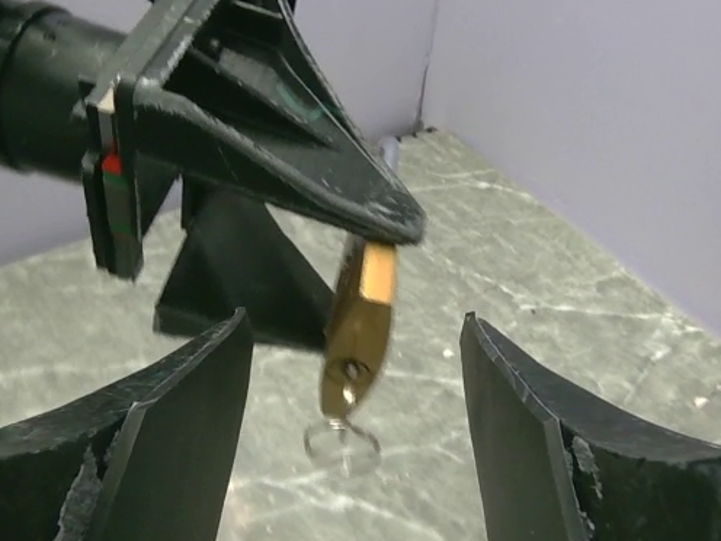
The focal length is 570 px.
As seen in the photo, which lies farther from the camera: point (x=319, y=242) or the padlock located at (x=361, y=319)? point (x=319, y=242)
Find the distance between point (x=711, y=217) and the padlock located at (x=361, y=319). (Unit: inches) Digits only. 22.3
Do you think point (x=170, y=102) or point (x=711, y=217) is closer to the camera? point (x=170, y=102)
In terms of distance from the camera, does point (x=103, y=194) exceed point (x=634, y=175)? No
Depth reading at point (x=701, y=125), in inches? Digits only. 21.9
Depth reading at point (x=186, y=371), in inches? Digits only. 4.1
